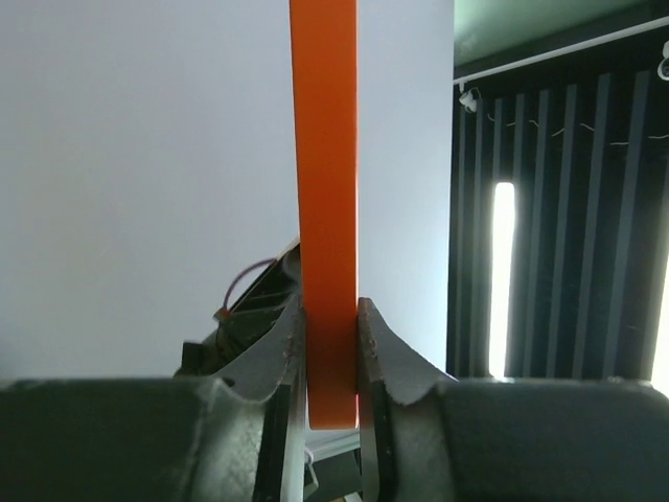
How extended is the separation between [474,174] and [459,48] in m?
0.621

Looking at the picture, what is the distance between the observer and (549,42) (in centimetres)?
162.5

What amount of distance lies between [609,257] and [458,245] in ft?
2.586

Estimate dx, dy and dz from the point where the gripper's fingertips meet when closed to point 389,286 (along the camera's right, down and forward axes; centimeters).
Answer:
(12.7, 6.8, 79.8)

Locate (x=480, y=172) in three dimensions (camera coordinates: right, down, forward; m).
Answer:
(0.754, -0.398, 2.119)

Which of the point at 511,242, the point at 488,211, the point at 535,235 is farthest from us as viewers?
the point at 488,211

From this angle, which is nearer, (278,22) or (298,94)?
(298,94)

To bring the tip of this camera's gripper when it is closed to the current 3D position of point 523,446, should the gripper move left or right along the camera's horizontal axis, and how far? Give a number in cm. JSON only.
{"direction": "right", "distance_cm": 1.7}

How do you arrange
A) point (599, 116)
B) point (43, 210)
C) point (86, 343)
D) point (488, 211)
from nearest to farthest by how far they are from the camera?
1. point (43, 210)
2. point (86, 343)
3. point (599, 116)
4. point (488, 211)

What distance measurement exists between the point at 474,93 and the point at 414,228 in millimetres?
1472

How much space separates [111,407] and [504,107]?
2.252m

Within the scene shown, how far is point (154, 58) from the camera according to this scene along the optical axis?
2.263ft

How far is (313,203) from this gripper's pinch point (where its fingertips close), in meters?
0.043

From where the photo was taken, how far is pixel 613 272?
159.5 centimetres

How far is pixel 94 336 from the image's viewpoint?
2.426ft

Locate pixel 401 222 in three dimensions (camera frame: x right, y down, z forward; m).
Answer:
(0.150, -0.060, 0.925)

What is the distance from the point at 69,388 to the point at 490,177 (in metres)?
2.274

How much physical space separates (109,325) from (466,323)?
1941 millimetres

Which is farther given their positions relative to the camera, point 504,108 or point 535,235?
point 504,108

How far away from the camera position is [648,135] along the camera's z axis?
145.1 centimetres

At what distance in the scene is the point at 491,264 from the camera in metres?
2.112

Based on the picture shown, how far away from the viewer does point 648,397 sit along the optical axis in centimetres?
3.3

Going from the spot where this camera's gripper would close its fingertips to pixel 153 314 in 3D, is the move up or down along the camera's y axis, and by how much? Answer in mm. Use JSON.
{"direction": "down", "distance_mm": 107}

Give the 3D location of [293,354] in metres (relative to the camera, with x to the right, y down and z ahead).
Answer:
(-0.011, 0.027, 0.104)

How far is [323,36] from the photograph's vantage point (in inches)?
4.29

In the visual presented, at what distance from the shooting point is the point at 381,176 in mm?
883

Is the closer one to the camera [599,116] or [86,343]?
[86,343]
